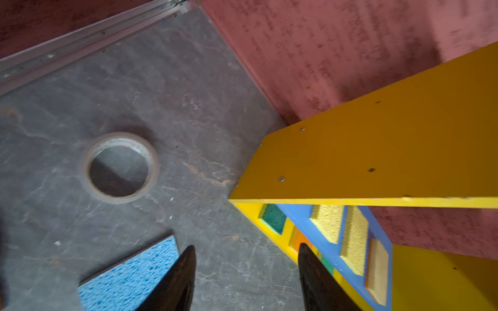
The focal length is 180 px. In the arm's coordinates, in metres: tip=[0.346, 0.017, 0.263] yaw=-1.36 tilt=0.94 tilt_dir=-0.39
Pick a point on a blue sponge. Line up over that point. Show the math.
Blue sponge: pixel (120, 288)
Where the gripper would land: (149, 222)
Offset right in the image ~ -0.028 m
Offset up in the image ~ -0.079 m
Image right, in the arm's axes = (cos(yaw), sin(yaw)) = (cos(-1.36), sin(-1.36)) = (0.209, -0.978)
Image up, in the arm's axes = (-sin(yaw), cos(yaw)) = (0.978, 0.209)
Move = offset right * image right + offset up * image up = -0.028 * (0.209, -0.978) + (-0.079) * (0.978, 0.209) = (-0.083, 0.011) m
New position = tip + move = (0.346, 0.017) + (-0.083, 0.011) = (0.263, 0.028) m
Distance to move = sqrt((-0.083)**2 + 0.011**2) = 0.084 m
Lined up to begin with (within 0.02 m)? 0.084 >= 0.02, so no
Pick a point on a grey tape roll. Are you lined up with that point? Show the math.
Grey tape roll: pixel (120, 138)
Where the gripper would land: (149, 222)
Offset right in the image ~ -0.059 m
Offset up in the image ~ 0.110 m
Image right, in the arm's axes = (cos(yaw), sin(yaw)) = (cos(-1.36), sin(-1.36)) = (0.209, -0.978)
Image up, in the arm's axes = (-sin(yaw), cos(yaw)) = (0.978, 0.209)
Move = offset right * image right + offset up * image up = -0.059 * (0.209, -0.978) + 0.110 * (0.978, 0.209) = (0.095, 0.081) m
New position = tip + move = (0.346, 0.017) + (0.095, 0.081) = (0.441, 0.098) m
Distance to move = sqrt(0.095**2 + 0.081**2) = 0.125 m
Lined up (within 0.02 m)? 0.125 >= 0.02, so no
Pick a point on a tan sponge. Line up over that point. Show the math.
Tan sponge: pixel (325, 217)
Where the gripper would land: (149, 222)
Offset right in the image ~ 0.261 m
Offset up in the image ~ 0.004 m
Image right, in the arm's axes = (cos(yaw), sin(yaw)) = (cos(-1.36), sin(-1.36)) = (0.209, -0.978)
Image up, in the arm's axes = (-sin(yaw), cos(yaw)) = (0.978, 0.209)
Move = offset right * image right + offset up * image up = 0.261 * (0.209, -0.978) + 0.004 * (0.978, 0.209) = (0.058, -0.254) m
New position = tip + move = (0.346, 0.017) + (0.058, -0.254) = (0.404, -0.237) m
Distance to move = sqrt(0.058**2 + (-0.254)**2) = 0.261 m
Lined up to begin with (within 0.02 m)? 0.261 >= 0.02, so no
